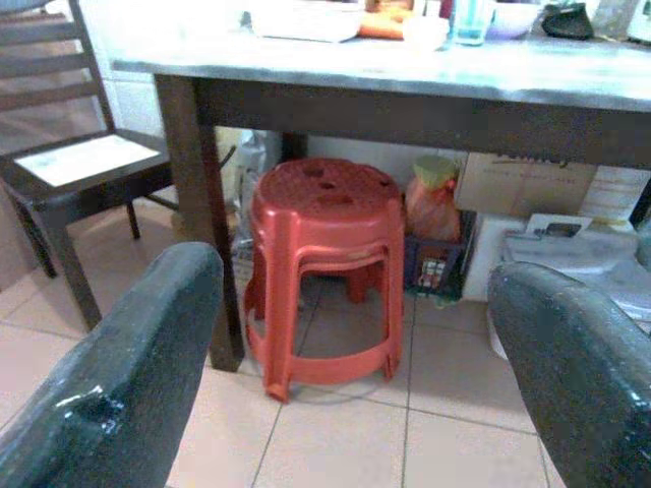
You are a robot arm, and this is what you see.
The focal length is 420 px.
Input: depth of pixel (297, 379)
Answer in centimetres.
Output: Somewhere near 87.1 cm.
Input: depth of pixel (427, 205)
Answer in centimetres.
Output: Somewhere near 113.9 cm.
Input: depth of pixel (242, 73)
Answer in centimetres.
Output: Somewhere near 55.4 cm.
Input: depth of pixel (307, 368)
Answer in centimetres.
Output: Somewhere near 85.2 cm.
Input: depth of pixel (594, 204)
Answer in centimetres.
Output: Somewhere near 104.4 cm.
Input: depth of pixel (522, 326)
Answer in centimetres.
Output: Somewhere near 8.7 cm.
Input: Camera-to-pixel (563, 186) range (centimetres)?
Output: Around 100.9 cm.
